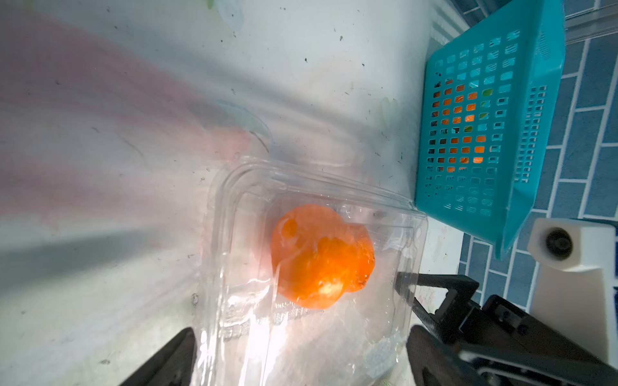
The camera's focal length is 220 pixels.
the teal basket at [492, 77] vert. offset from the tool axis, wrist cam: up: 9.9 cm
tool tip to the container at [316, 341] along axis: 7.3 cm
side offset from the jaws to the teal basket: right: 19.7 cm
